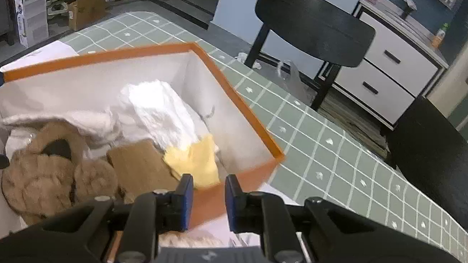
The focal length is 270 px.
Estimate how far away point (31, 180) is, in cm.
21.1
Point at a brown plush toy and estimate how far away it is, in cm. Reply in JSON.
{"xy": [38, 189], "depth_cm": 21.2}
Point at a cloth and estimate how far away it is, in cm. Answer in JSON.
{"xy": [196, 160], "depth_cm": 31.7}
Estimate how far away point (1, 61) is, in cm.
132.9
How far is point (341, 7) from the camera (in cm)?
144.7
